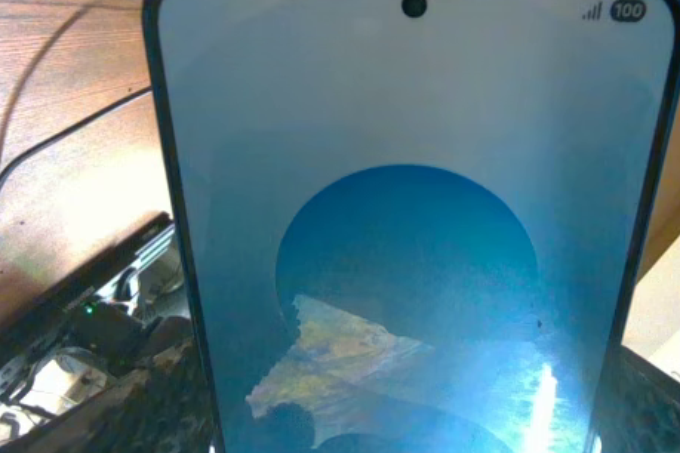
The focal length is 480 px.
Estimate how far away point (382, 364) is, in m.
0.085
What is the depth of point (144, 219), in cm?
61.9
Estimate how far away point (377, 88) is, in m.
0.070
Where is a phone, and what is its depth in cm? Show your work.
Location: (417, 108)
Edge pixels: (174, 210), (649, 210)
Size in pixels = 649 - 174 = 475 px
Real size ≈ 7.5 cm
Distance = focal length * real size / size in pixels = 480 * 7.5 / 475 = 7.6 cm
